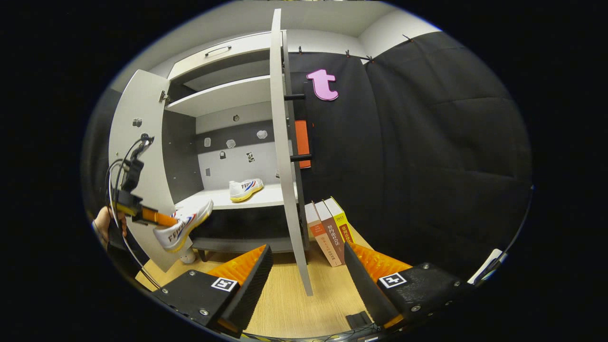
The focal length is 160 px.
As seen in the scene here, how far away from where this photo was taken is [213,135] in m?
0.652

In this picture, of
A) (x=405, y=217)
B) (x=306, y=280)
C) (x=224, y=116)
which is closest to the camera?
(x=306, y=280)

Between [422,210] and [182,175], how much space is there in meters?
1.301

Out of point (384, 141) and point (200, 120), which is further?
point (384, 141)

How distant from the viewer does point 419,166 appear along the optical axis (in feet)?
2.246

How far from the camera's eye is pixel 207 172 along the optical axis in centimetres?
67.8

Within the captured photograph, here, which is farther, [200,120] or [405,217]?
[405,217]

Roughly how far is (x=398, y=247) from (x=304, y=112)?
125.3 cm

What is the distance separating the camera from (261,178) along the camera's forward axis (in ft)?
2.414

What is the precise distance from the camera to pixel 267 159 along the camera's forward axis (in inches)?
28.56

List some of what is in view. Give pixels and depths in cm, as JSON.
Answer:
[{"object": "shoe", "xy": [246, 188], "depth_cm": 49.7}]

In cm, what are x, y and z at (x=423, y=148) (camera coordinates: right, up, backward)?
(66.5, 16.7, -63.3)

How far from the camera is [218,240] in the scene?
53.2 cm

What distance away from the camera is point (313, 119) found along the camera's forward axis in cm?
81.7

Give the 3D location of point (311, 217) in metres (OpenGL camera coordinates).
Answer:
(0.025, -0.166, -0.498)

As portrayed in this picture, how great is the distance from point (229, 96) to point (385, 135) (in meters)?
0.935

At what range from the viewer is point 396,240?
0.873 metres

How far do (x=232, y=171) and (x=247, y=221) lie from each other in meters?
0.300
